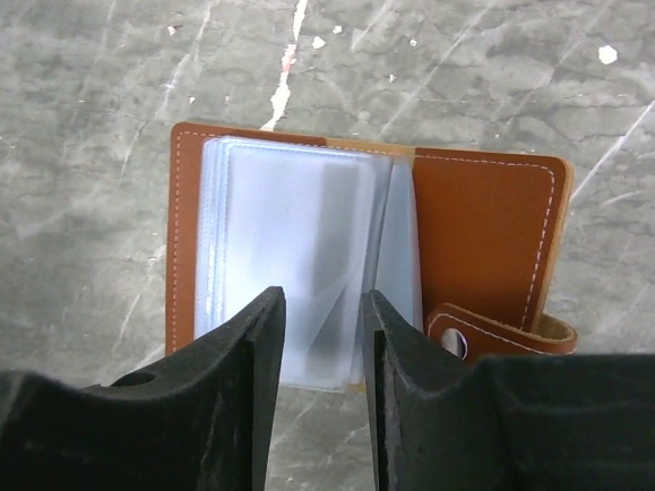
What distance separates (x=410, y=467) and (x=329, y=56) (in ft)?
0.481

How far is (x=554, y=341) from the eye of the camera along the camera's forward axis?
0.106 meters

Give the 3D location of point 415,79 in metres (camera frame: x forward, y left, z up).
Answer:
(0.169, -0.034, 0.063)

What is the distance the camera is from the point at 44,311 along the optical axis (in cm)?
18.8

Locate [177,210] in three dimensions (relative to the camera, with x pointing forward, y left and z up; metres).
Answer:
(0.171, 0.057, 0.013)

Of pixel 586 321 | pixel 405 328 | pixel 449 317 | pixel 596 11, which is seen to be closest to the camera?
pixel 405 328

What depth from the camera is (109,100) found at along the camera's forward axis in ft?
0.557

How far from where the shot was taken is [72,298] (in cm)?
18.7

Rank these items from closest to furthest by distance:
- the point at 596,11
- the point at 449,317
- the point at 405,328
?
1. the point at 405,328
2. the point at 449,317
3. the point at 596,11

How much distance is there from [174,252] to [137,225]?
0.065 ft

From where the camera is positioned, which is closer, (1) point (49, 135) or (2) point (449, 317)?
(2) point (449, 317)

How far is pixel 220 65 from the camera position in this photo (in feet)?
0.548

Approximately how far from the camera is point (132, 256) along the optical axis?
0.599ft

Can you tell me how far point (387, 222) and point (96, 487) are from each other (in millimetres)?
137

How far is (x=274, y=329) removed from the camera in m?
0.132

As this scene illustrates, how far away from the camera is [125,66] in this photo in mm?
167

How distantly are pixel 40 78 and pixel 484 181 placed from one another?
0.540 feet

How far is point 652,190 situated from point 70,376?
0.848 ft

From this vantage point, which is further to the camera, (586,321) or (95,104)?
(586,321)

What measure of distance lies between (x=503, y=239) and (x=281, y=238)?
0.269 ft

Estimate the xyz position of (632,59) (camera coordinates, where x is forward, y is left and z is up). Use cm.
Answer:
(16.7, -11.8, 7.2)

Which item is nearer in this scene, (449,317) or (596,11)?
(449,317)

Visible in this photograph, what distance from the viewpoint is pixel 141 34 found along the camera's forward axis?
6.48 inches
